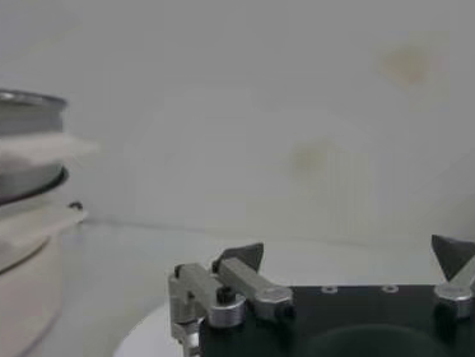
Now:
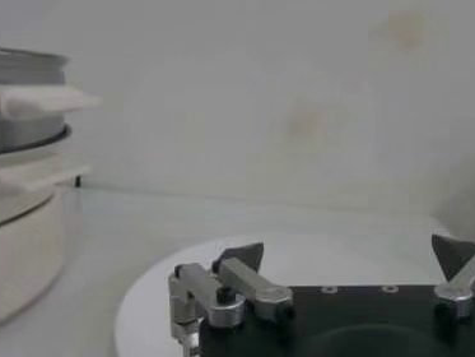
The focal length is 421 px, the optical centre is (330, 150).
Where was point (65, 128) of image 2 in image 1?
[62, 172]
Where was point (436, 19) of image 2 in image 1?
[441, 53]
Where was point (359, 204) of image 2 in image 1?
[365, 240]
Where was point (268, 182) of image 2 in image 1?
[271, 218]
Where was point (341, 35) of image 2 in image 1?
[346, 69]
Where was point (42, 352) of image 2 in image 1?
out of view
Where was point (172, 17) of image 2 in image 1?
[177, 53]
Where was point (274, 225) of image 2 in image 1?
[277, 264]
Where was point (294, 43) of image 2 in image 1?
[299, 79]
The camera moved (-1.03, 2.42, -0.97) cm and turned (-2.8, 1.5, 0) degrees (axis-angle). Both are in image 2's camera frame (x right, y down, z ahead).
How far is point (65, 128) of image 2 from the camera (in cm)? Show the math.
Same point in image 1: (62, 172)
Lens distortion: small
Corrected for the turn = (62, 172) rotated by (2.8, -1.5, 0) degrees = (47, 152)
Shift in y = 152 - 128 = 24 px
Pixels from centre = 152 - 150 = 2 px
Depth = (focal length · move down - pixels from centre · move ahead) / shift = (421 · 2.42 - 2 · (-0.97)) / 24 = (1018.82 - (-1.94)) / 24 = 1020.76 / 24 = 42.5 cm
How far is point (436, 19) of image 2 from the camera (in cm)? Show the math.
Same point in image 1: (441, 53)
Lens distortion: small
Corrected for the turn = (441, 53) rotated by (2.8, -1.5, 0) degrees = (431, 32)
Shift in y = 32 - 19 = 13 px
Pixels from centre = 32 - 150 = -118 px
Depth = (focal length · move down - pixels from centre · move ahead) / shift = (421 · 2.42 - (-118) · (-0.97)) / 13 = (1018.82 - 114.46) / 13 = 904.36 / 13 = 69.6 cm
